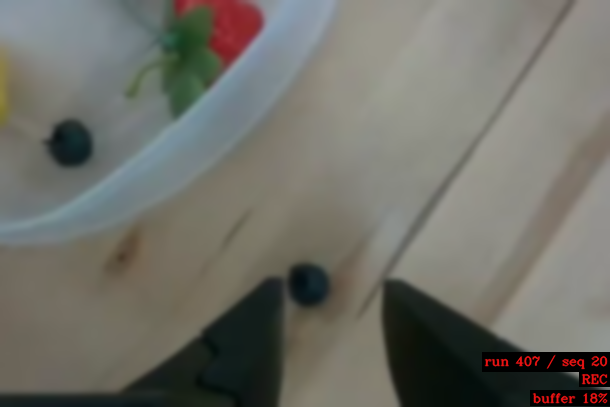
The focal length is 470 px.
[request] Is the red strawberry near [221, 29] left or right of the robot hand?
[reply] Left
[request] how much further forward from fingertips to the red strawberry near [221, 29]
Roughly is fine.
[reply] 8 centimeters
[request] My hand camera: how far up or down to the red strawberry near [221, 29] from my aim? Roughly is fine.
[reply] 6 centimeters up
